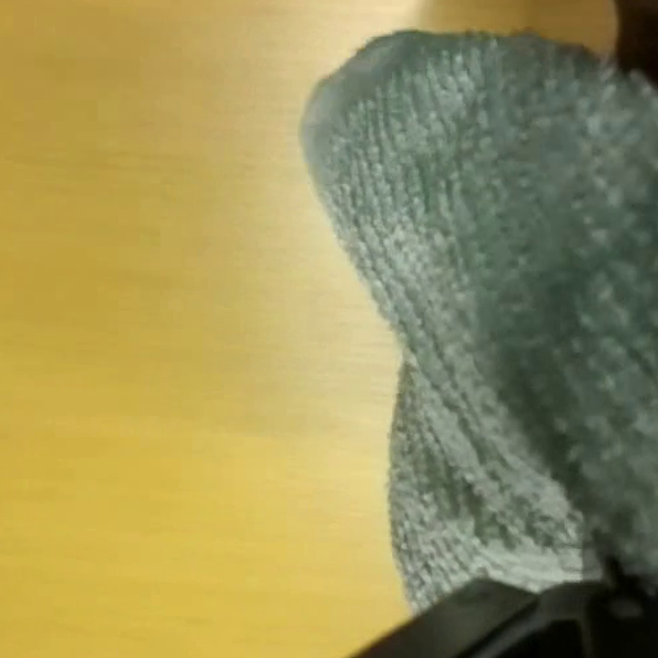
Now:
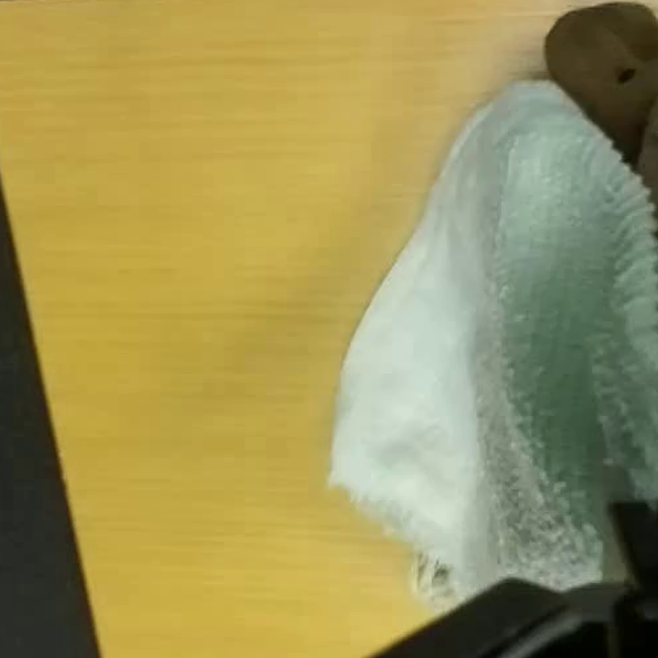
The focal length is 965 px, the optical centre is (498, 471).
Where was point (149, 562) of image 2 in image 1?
out of view
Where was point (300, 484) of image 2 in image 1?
[46, 304]
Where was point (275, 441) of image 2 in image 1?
[21, 266]
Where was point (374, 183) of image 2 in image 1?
[94, 49]
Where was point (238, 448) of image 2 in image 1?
out of view
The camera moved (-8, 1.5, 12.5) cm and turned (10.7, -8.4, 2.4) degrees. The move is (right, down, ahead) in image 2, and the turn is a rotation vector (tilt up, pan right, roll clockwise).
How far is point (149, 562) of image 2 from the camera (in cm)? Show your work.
Match in image 1: out of view, so can't triangulate
Depth ≈ 49.5 cm
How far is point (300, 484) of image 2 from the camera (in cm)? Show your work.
Match in image 1: (46, 304)
Lens distortion: small
Without the rotation = (46, 304) rotated by (-10.7, 8.4, -2.4) degrees = (211, 505)
Parallax in x = 211 - 300 = -89 px
Pixels from centre = 211 - 498 = -287 px
Depth = (focal length × move right - pixels from centre × move ahead) / parallax = (965 × (-8) - (-287) × 12.5) / (-89) = (-7720 - (-3587.5)) / (-89) = -4132.5 / (-89) = 46.4 cm
